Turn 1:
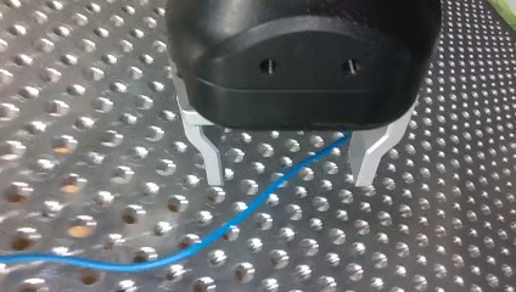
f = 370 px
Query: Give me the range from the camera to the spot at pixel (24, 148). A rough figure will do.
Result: 16 centimeters.
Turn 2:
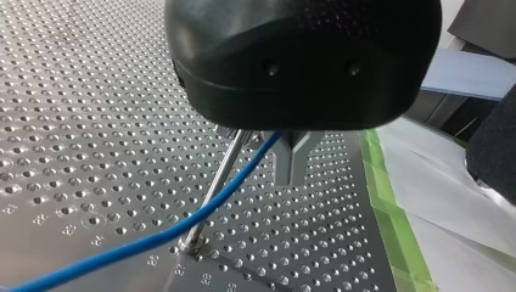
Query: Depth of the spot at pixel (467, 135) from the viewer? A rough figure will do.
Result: 120 centimeters.
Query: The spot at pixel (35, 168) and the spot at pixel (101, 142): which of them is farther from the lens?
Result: The spot at pixel (101, 142).
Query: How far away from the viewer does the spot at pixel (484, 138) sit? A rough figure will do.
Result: 79 centimeters.
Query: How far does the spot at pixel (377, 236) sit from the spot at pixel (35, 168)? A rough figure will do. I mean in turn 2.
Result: 33 centimeters.
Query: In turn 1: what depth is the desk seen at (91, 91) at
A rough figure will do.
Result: 19 centimeters.
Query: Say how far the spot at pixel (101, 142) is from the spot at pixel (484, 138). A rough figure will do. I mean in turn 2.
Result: 76 centimeters.
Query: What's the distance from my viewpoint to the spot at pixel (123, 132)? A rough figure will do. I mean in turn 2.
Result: 36 centimeters.
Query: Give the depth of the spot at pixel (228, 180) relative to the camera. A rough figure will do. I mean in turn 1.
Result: 19 centimeters.
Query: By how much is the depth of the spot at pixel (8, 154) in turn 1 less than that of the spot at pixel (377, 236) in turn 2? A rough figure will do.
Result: 25 centimeters.
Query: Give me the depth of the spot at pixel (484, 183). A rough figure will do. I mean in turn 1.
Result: 29 centimeters.
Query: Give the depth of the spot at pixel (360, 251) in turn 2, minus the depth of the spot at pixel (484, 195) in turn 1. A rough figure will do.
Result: 8 centimeters.
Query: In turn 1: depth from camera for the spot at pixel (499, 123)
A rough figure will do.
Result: 35 centimeters.
